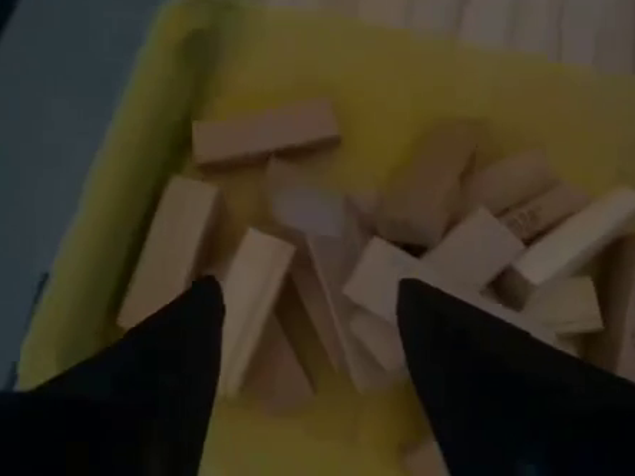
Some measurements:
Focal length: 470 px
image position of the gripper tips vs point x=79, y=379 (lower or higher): higher
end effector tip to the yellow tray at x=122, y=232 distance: 5.4 in
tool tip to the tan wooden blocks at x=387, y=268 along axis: 2.3 in
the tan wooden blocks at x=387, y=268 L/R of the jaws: right
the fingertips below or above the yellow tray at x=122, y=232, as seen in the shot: below
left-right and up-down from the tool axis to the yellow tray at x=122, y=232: left 3.2 in, down 0.9 in
